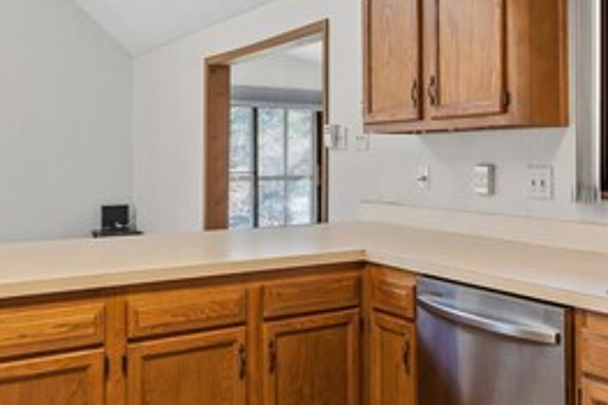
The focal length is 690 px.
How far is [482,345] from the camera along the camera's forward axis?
2.02 metres

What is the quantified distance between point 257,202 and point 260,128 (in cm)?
80

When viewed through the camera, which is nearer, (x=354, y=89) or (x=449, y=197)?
(x=449, y=197)

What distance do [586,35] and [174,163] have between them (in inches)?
178

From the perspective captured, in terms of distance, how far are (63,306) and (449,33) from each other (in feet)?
5.30

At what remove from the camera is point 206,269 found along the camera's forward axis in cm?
222

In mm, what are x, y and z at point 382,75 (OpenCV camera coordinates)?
(344, -548, 2912)

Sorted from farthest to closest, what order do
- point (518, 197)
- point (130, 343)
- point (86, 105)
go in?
1. point (86, 105)
2. point (518, 197)
3. point (130, 343)

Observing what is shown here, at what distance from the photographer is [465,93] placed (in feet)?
8.16

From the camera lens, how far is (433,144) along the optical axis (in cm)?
310

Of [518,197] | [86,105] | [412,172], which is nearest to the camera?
[518,197]

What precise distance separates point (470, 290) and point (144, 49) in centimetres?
554

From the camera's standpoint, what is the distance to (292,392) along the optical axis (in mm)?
2420

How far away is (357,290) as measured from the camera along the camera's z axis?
2.52 metres

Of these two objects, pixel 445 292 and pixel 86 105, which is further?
pixel 86 105

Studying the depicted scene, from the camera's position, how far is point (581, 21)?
7.49ft

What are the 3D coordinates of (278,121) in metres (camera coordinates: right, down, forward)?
(-0.25, -0.91, 7.63)

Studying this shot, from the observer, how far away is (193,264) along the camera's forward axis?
2198 mm

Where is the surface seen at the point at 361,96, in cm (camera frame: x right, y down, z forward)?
(29, -53, 336)

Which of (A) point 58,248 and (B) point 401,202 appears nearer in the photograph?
(A) point 58,248

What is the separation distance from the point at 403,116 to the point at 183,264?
1115 millimetres

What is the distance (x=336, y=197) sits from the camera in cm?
387

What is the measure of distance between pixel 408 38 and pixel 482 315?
49.3 inches
